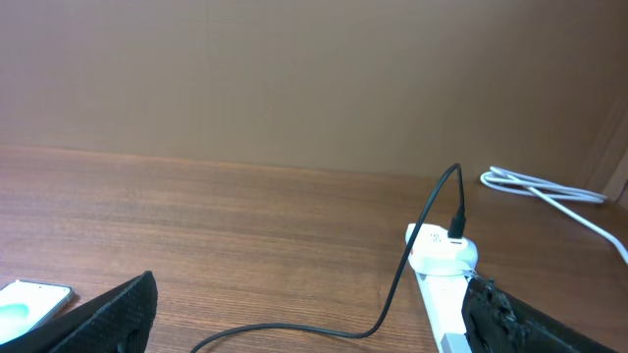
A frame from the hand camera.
Q: What advance is still needed to bring the fingertips level with the phone? Use a full sentence.
A: The phone lies ahead of the gripper tips, along the gripper axis, by 0.152 metres.
Q: Operator question: how far should I jog the arm left/right and up/down to center on the phone? Use a full sentence.
A: Along its own axes, the gripper should go toward the phone by 0.267 metres to the left and 0.164 metres down.
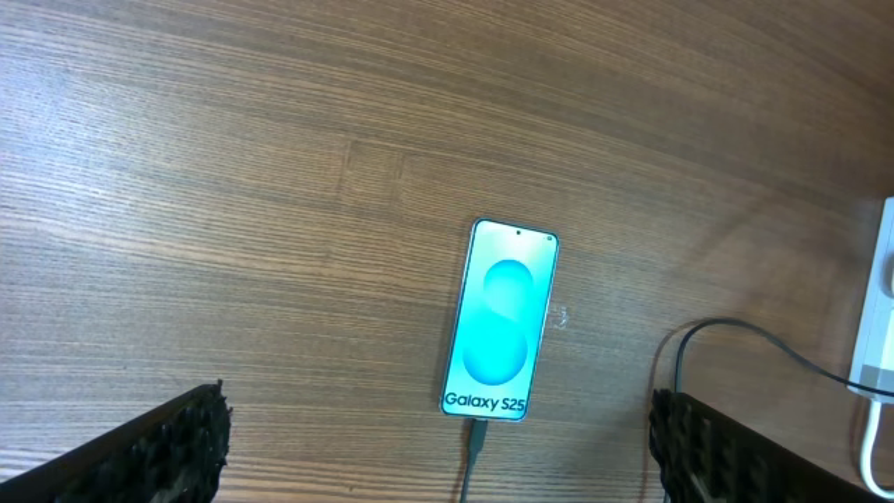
Q: What advance is still needed to bring the fingertips level with the phone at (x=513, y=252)? Use a full sentence.
A: The phone lies ahead of the gripper tips, along the gripper axis, by 0.235 metres.
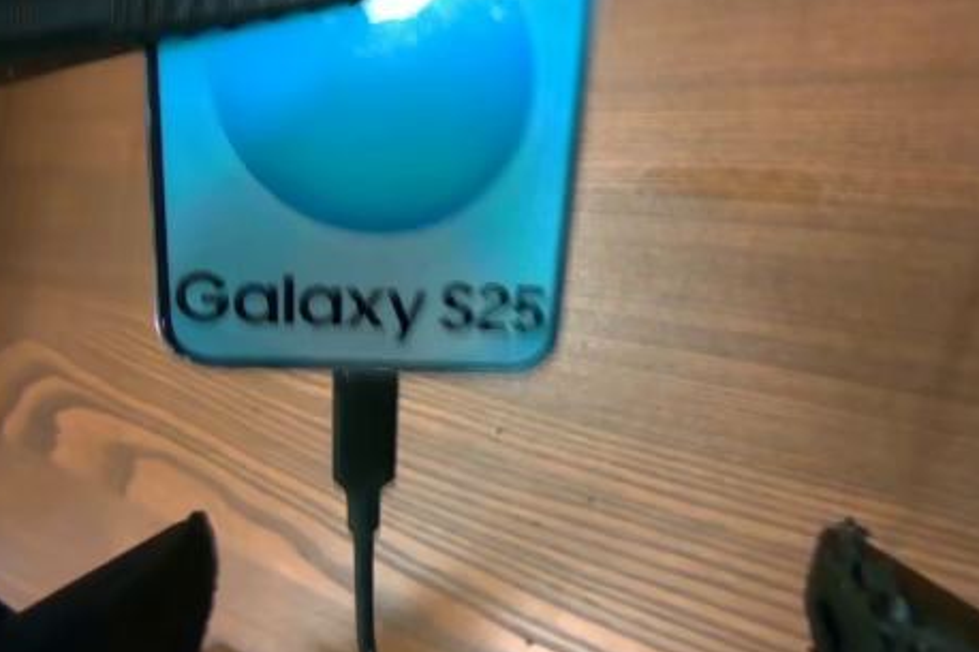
Q: What advance is still needed to bring the fingertips level with the phone? Use a full sentence.
A: The phone lies ahead of the gripper tips, along the gripper axis, by 0.039 metres.
